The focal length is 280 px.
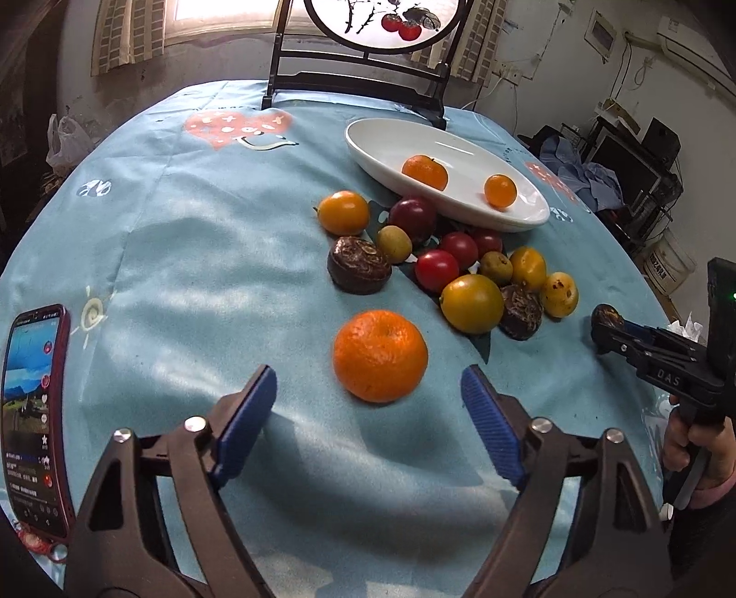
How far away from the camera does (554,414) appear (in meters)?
0.15

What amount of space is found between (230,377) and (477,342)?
0.495 ft

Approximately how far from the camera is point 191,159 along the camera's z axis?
0.24 m

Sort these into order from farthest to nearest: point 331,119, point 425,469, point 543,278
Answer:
point 331,119 → point 543,278 → point 425,469

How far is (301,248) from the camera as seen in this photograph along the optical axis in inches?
7.71

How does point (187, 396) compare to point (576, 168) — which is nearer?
point (187, 396)

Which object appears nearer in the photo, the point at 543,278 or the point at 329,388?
the point at 329,388

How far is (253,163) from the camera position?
0.836 feet

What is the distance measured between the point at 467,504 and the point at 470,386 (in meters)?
0.06

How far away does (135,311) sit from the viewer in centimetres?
13.1

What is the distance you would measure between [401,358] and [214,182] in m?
0.23

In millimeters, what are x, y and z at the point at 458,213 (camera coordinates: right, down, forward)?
(74, -65, 219)

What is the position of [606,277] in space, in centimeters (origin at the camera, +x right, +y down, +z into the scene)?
(32.7, -2.0, 28.5)

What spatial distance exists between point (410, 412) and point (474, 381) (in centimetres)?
5.3

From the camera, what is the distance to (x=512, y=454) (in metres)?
0.06

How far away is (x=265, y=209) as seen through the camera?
8.34 inches

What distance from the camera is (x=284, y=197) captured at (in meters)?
0.23

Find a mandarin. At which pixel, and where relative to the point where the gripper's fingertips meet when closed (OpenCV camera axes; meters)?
(380, 355), offset (0.005, -0.008, -0.013)
